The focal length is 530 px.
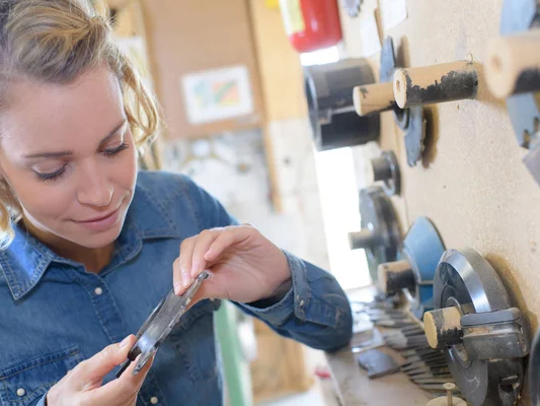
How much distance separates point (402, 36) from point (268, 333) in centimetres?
186

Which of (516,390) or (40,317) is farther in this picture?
(40,317)

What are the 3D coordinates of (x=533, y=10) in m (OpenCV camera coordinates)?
(0.19, -0.14, 0.38)

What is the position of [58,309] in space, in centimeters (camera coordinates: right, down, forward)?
(-30, 15, 73)

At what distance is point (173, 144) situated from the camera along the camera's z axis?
2.25 meters

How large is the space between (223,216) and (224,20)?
1.41 metres

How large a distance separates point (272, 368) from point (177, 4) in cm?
161

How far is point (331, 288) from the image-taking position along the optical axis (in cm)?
81

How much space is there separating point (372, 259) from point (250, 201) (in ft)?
4.74

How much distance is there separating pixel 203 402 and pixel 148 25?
1.66 m

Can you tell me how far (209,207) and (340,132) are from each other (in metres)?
0.26

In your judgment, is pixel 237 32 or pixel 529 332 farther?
pixel 237 32

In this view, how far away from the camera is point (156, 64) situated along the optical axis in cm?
210

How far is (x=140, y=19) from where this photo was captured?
2.05 meters

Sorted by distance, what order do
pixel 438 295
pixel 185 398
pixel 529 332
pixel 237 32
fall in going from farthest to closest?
pixel 237 32 → pixel 185 398 → pixel 438 295 → pixel 529 332

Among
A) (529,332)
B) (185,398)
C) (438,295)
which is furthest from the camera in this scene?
(185,398)

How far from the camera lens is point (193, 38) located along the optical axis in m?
2.10

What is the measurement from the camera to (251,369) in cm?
238

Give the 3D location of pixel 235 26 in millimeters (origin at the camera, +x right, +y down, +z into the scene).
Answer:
(-139, -706, 2107)

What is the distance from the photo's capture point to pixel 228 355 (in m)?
1.41

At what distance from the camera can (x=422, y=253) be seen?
712 mm

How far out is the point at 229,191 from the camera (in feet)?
7.66
